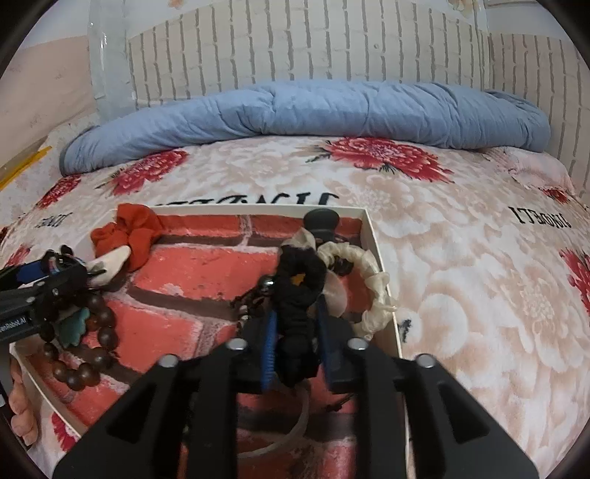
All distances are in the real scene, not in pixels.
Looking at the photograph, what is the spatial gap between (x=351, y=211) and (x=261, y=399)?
17.5 cm

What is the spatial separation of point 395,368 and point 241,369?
0.053 m

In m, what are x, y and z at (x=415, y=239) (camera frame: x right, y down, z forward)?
(0.121, -0.002, 0.209)

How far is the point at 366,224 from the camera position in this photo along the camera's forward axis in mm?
197

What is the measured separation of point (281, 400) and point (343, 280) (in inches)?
4.17

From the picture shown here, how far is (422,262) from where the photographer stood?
187 mm

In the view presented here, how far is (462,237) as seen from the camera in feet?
0.673

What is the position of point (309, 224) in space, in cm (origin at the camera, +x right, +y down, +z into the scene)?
(1.0, -1.4, 17.6)

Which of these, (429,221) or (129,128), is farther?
(129,128)

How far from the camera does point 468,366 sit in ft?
0.347

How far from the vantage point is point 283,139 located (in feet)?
1.702

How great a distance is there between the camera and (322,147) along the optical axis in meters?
0.460

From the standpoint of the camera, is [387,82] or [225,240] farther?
[387,82]

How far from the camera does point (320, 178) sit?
32.3 cm

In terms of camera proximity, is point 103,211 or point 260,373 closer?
point 260,373

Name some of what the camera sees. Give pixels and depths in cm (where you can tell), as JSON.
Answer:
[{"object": "cream scrunchie", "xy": [369, 273], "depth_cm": 13.7}, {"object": "black scrunchie", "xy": [299, 280], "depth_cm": 12.5}, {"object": "clear plastic container", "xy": [111, 55]}]

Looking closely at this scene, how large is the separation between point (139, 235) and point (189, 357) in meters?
0.144

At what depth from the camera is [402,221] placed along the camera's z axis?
0.233 meters
